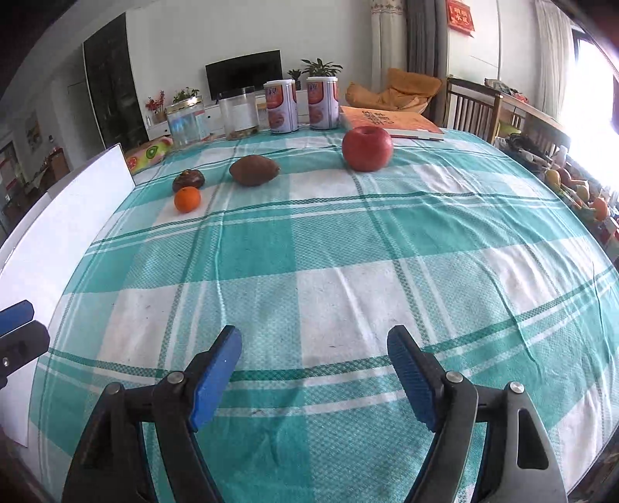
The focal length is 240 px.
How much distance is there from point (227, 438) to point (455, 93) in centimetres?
247.6

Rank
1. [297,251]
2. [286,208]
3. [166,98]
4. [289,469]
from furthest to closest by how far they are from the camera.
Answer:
[166,98], [286,208], [297,251], [289,469]

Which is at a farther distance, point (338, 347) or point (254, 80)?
point (254, 80)

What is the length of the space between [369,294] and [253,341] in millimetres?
84

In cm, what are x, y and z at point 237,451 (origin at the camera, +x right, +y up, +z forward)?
(-4.0, -9.9, 9.4)

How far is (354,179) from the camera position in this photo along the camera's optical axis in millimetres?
272

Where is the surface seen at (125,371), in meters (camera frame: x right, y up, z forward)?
(-0.138, -0.077, 0.122)

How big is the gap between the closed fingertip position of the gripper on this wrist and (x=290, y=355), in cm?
2.3

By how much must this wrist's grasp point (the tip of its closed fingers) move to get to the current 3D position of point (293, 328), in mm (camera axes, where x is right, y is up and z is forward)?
(-13, -3, 19)

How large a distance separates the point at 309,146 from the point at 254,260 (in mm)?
276

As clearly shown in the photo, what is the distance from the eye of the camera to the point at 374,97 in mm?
1609

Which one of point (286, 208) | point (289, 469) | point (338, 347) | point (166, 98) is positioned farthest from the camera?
point (166, 98)

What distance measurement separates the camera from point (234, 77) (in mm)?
1966

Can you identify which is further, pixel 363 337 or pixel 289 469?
pixel 363 337

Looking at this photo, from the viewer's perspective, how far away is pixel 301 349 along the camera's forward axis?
0.450ft

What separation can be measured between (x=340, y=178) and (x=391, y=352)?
227 mm

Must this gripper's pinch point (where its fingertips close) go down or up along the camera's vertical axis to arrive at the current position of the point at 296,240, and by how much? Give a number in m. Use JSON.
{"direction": "up", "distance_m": 0.058}

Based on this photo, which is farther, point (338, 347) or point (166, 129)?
point (166, 129)

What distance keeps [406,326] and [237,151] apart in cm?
39.9

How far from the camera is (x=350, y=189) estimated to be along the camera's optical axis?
25.9 cm

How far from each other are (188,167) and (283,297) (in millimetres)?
355

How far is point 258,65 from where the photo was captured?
1904 mm

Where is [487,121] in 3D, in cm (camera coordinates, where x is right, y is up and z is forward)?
(138.0, 114.2, 123.9)

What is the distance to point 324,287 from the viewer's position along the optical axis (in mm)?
169

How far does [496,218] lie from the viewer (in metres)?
0.218

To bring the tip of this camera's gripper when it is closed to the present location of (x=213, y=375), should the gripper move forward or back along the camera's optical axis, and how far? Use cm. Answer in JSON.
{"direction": "back", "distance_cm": 5.1}

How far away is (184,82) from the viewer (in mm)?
1883
